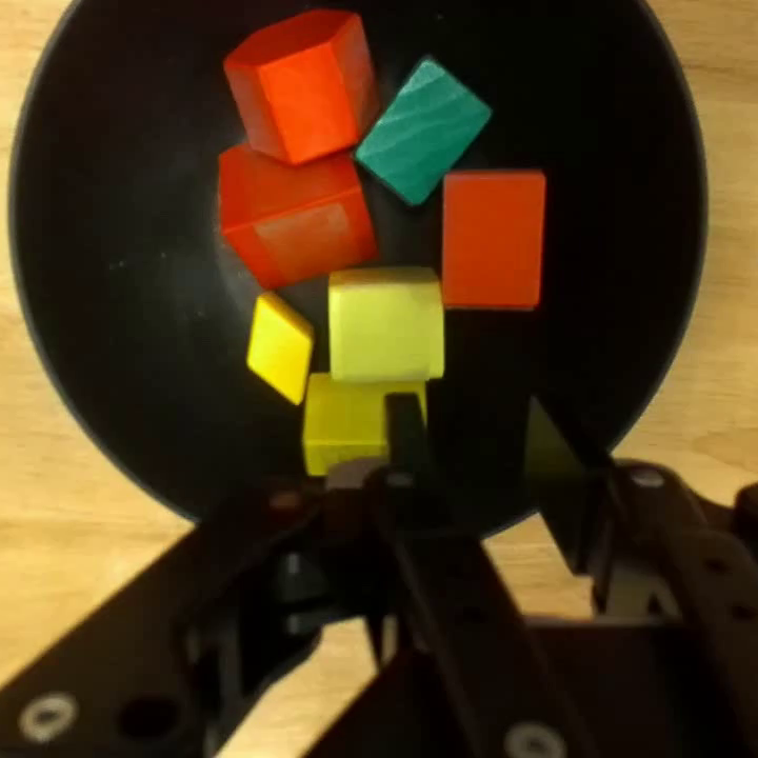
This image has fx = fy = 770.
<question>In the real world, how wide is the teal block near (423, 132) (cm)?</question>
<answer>3.3 cm</answer>
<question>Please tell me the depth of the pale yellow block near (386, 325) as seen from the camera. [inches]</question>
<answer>8.2 in</answer>
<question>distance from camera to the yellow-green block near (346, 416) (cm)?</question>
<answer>21.1 cm</answer>
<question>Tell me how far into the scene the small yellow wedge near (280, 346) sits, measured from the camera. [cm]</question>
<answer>23.4 cm</answer>
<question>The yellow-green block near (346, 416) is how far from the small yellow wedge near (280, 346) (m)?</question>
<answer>0.037 m</answer>
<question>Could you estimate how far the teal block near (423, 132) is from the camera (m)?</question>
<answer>0.212 m</answer>
